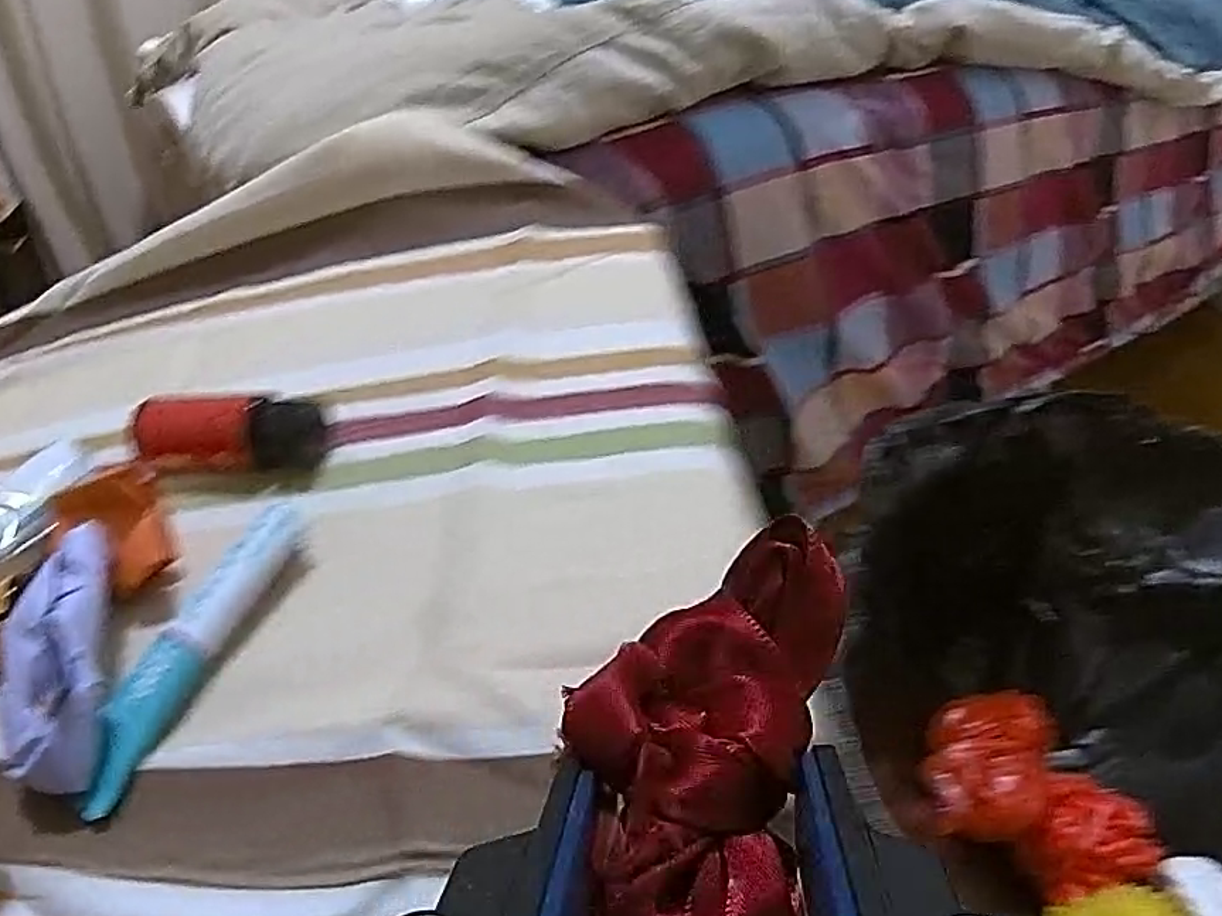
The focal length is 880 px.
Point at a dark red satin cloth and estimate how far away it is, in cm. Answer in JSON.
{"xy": [700, 762], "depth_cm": 10.8}
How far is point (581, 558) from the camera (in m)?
0.204
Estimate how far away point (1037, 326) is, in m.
0.806
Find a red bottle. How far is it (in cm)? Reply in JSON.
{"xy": [213, 432], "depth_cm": 22.8}
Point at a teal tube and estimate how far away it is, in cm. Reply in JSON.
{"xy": [189, 659], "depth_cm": 18.0}
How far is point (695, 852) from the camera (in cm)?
10.5
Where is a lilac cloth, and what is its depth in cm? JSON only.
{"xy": [55, 659], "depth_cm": 16.0}
